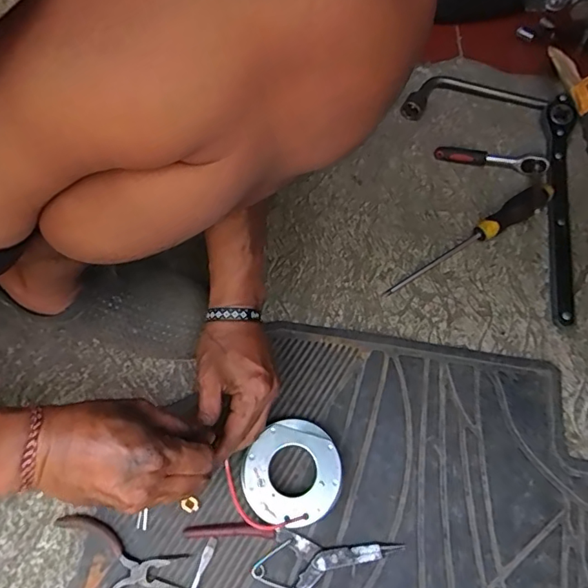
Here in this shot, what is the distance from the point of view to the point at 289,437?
18.44 inches

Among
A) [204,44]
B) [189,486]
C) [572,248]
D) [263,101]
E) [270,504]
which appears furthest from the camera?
[572,248]

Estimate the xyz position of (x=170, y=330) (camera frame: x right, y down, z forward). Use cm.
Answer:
(-12.7, 3.7, 50.8)

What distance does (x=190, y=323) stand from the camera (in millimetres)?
519

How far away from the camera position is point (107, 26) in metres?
0.164

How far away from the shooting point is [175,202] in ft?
0.764

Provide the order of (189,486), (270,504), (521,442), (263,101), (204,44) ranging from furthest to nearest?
(521,442) → (270,504) → (189,486) → (263,101) → (204,44)

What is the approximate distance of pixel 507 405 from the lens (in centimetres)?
51.1

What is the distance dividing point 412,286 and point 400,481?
0.217 metres

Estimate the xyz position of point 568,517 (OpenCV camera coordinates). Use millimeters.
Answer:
(258, 210, 466)

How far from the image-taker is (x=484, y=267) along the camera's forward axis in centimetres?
59.0

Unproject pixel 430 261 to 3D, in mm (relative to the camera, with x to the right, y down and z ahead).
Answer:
(170, -42, 598)

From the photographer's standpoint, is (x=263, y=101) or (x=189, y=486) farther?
(x=189, y=486)

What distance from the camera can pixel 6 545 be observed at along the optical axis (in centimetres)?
46.2

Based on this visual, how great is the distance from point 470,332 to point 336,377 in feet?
0.531

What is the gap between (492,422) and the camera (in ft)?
1.656

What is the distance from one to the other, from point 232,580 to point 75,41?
17.44 inches

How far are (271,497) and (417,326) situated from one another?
24.2 cm

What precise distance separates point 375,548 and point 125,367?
304 millimetres

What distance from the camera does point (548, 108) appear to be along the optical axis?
0.672 metres

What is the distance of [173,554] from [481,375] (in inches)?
13.76

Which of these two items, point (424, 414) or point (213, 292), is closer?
point (213, 292)

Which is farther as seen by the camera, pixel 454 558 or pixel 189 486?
pixel 454 558
